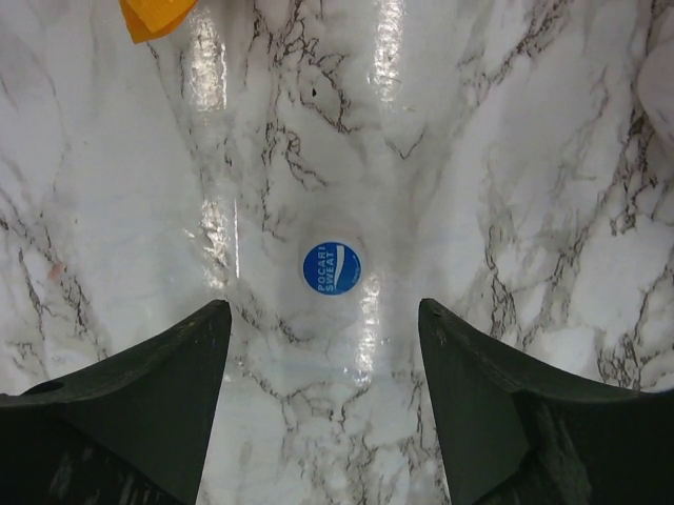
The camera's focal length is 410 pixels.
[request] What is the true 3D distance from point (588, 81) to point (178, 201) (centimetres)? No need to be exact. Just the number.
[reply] 18
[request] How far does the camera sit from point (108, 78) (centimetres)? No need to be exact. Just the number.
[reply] 17
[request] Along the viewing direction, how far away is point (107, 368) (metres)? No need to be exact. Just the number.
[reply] 0.09
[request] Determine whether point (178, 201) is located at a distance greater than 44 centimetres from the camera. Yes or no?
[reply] no
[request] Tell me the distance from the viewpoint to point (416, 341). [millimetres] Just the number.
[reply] 206
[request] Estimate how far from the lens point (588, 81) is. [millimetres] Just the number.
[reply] 167
